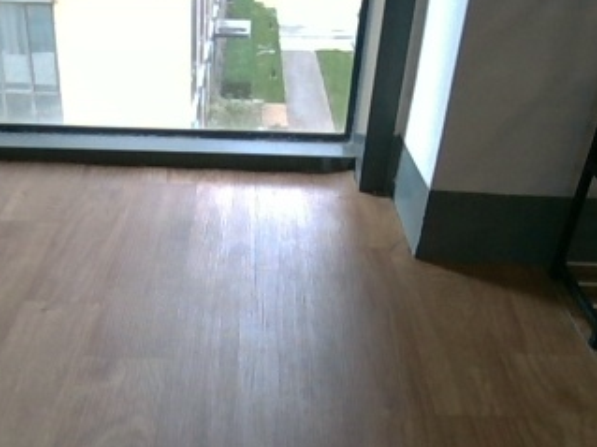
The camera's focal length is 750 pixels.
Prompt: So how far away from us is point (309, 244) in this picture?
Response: About 1186 mm from the camera.

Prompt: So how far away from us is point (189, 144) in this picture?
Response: About 1508 mm from the camera.

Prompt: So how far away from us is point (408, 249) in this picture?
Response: About 1190 mm from the camera.

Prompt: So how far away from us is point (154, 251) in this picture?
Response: About 1140 mm from the camera.

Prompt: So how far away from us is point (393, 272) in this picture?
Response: About 1113 mm from the camera.

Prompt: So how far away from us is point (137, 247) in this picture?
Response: About 1151 mm from the camera.

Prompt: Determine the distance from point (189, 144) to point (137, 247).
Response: I get 407 mm.

